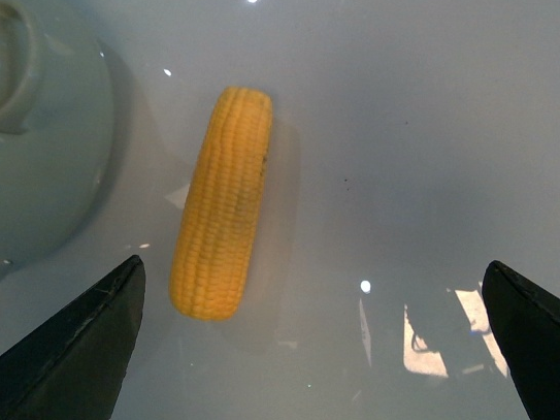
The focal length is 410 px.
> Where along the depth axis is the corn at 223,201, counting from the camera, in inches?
10.0 inches
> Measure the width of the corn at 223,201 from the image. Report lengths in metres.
0.048 metres
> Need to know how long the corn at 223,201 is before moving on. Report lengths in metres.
0.149 metres
